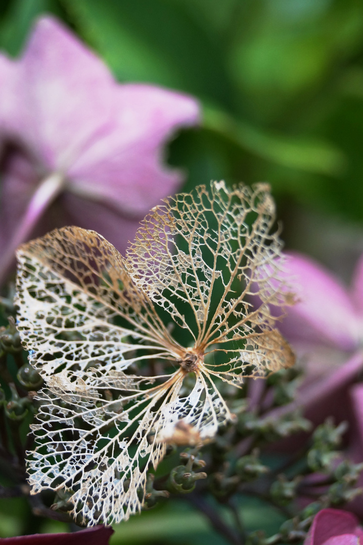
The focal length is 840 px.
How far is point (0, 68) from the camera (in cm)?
11.0
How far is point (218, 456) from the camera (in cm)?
9.0
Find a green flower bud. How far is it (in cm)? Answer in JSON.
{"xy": [183, 479], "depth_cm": 7.6}
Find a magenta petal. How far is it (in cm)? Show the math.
Position in the image: (60, 94)
Edges: (55, 20), (65, 169)
Span in pixels = sqrt((65 - 55)**2 + (169 - 20)**2) = 149 px
True span ~ 2.0 cm
Distance from the camera = focal length * true span / span in pixels = 840 * 2.0 / 149 = 11.3 cm
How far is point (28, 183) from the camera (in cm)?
11.7
